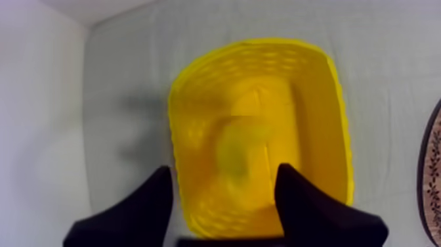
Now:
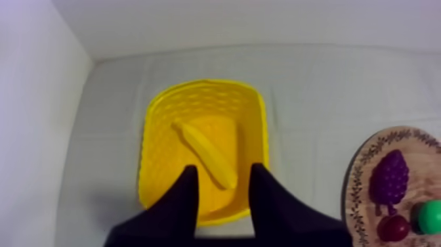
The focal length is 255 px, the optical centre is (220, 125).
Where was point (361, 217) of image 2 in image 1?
[438, 193]
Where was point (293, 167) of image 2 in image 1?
[365, 136]
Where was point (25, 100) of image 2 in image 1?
[13, 117]
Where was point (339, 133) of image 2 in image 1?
[415, 86]
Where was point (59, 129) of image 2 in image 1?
[66, 127]
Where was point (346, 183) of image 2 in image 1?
[424, 153]
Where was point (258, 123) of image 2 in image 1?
[331, 101]
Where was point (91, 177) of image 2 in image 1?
[118, 176]
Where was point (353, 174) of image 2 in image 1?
[432, 142]
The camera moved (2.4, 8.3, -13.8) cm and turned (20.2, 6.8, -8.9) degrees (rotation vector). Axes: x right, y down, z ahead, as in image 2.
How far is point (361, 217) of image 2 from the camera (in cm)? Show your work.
Same point in image 1: (438, 193)
Lens distortion: too large to triangulate
Depth by eye ≈ 39.3 cm
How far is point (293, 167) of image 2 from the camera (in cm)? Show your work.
Same point in image 1: (365, 136)
Lens distortion: too large to triangulate
Depth by eye ≈ 46.0 cm
